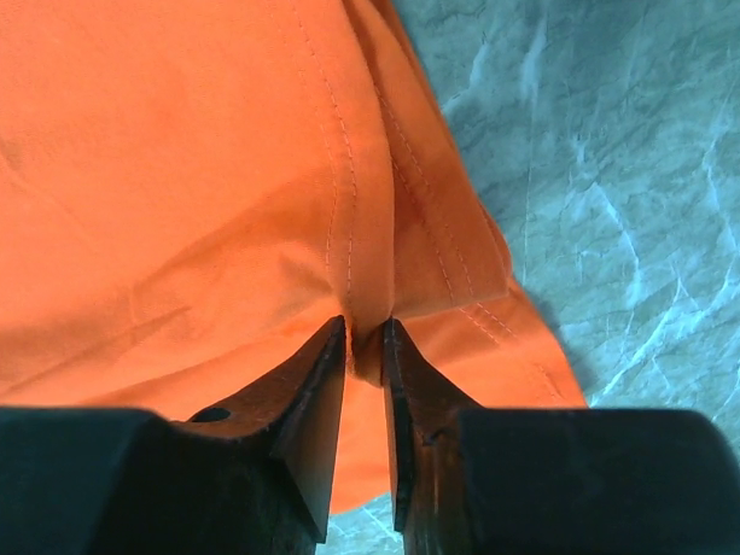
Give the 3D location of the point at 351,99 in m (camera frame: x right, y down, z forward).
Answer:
(-0.005, -0.049, 0.130)

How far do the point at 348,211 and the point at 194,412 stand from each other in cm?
11.4

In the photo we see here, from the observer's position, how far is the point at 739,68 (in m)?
0.139

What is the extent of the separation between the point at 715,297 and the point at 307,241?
172 millimetres

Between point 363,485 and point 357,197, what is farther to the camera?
point 363,485

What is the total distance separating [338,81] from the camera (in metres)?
0.128

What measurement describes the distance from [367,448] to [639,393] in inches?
5.32

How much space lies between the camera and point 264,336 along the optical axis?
6.99 inches

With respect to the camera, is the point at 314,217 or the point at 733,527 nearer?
the point at 733,527

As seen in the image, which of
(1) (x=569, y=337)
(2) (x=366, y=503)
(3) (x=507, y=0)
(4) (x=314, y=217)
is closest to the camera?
(3) (x=507, y=0)

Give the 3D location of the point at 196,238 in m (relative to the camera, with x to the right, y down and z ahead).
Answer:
(-0.057, -0.013, 0.157)

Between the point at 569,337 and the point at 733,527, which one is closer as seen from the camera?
the point at 733,527

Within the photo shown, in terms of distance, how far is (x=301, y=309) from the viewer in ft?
0.548

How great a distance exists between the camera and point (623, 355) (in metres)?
0.210

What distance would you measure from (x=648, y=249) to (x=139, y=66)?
0.181 meters

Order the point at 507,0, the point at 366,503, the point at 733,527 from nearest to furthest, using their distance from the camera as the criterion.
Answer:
1. the point at 733,527
2. the point at 507,0
3. the point at 366,503

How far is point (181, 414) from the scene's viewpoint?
0.651ft

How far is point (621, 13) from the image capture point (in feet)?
0.418

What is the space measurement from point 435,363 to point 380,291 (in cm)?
5.8

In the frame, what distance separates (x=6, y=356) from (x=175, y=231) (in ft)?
0.282

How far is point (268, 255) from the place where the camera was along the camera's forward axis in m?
0.159

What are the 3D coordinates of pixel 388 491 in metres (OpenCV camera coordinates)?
(0.010, 0.114, 0.253)

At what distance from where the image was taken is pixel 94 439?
33 mm
